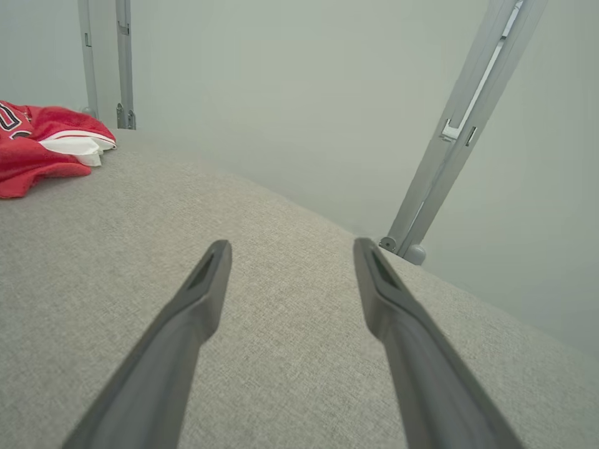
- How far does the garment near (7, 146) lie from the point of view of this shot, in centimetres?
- Approximately 30.0 centimetres
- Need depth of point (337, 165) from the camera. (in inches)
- Approximately 24.5 inches
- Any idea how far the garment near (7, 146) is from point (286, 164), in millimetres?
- Approximately 475 millimetres
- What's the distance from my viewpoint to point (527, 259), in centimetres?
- Approximately 52.1 centimetres
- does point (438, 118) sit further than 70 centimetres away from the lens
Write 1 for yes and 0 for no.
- 0
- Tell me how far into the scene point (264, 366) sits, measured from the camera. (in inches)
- Approximately 8.1 inches
